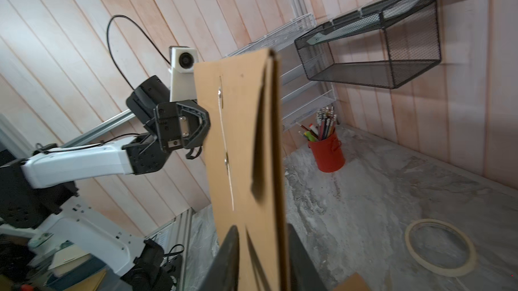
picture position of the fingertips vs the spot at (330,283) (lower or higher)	higher
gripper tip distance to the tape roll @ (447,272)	16.0 inches
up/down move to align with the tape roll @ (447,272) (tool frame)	9.7 inches down
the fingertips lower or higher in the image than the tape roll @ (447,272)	higher
